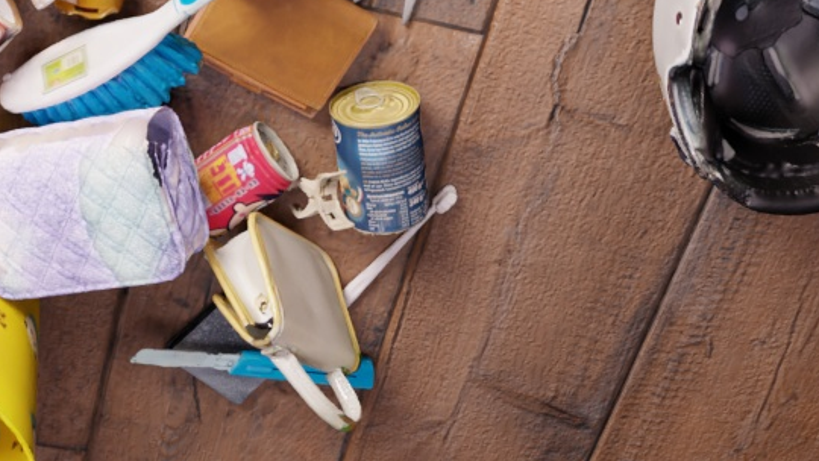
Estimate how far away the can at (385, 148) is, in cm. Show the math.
Edges: (372, 81), (386, 234)
Actual span across the view ≈ 13.0 cm
Span in the image = √((386 - 372)² + (234 - 81)²) = 154 px
Focal length ≈ 1390 px
Depth = focal length × actual span / span in the image = 1390 × 13.0 / 154 = 117.3 cm
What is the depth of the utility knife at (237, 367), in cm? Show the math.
Edges: (131, 359), (374, 373)
Actual span across the view ≈ 22.5 cm
Span in the image = √((374 - 131)² + (373 - 359)²) = 243 px
Depth = focal length × actual span / span in the image = 1390 × 22.5 / 243 = 128.7 cm
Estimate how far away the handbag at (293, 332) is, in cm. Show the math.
Edges: (204, 251), (360, 412)
Actual span across the view ≈ 18.9 cm
Span in the image = √((360 - 204)² + (412 - 251)²) = 224 px
Depth = focal length × actual span / span in the image = 1390 × 18.9 / 224 = 117.3 cm
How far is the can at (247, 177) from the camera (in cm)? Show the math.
Edges: (207, 217), (295, 160)
Actual span across the view ≈ 8.9 cm
Span in the image = √((295 - 207)² + (217 - 160)²) = 105 px
Depth = focal length × actual span / span in the image = 1390 × 8.9 / 105 = 117.8 cm
